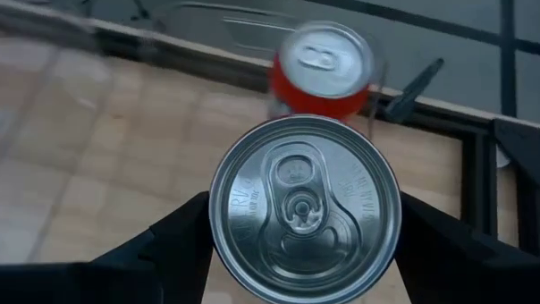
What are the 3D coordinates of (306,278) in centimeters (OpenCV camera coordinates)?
(1.1, 3.7, 8.5)

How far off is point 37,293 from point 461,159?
1.134 ft

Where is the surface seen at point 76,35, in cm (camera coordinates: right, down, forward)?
(-21.4, -12.9, 31.7)

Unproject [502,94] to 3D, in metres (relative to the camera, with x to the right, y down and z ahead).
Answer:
(0.976, -0.242, 1.211)

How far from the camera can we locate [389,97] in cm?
30.1

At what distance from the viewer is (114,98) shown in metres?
0.302

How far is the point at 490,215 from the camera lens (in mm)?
265

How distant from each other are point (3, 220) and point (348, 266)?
0.318 metres

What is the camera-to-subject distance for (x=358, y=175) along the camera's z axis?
88 mm

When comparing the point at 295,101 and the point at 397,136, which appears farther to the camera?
the point at 397,136

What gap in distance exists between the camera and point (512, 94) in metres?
1.216

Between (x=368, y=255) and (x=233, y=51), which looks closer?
(x=368, y=255)

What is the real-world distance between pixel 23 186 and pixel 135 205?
0.354 feet

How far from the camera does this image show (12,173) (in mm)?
273

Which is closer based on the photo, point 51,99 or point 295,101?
point 295,101

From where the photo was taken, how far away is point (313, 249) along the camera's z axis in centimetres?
8.6

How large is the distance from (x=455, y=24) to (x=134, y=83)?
59.44 inches

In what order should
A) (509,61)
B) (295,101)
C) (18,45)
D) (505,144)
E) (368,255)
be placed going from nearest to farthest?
1. (368,255)
2. (295,101)
3. (505,144)
4. (18,45)
5. (509,61)

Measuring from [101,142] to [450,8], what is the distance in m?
1.608

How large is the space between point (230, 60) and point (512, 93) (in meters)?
1.406

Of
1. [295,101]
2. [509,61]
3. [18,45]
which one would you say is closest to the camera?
[295,101]

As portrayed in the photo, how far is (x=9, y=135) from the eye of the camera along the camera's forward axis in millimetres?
285

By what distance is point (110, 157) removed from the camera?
0.925ft
